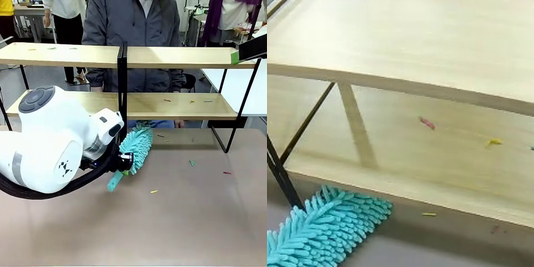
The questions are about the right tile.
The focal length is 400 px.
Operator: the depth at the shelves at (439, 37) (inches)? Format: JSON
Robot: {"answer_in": 14.6}
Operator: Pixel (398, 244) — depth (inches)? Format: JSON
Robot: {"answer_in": 23.6}
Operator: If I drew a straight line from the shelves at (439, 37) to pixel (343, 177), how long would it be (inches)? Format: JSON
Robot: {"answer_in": 8.6}
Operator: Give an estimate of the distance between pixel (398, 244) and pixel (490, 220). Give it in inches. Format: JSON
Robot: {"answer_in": 8.0}
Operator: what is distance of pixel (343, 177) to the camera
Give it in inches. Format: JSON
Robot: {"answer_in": 19.4}
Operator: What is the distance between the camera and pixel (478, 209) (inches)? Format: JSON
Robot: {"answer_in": 17.5}
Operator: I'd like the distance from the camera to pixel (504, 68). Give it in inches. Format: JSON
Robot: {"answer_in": 13.1}
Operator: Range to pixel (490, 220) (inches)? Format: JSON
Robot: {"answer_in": 17.3}
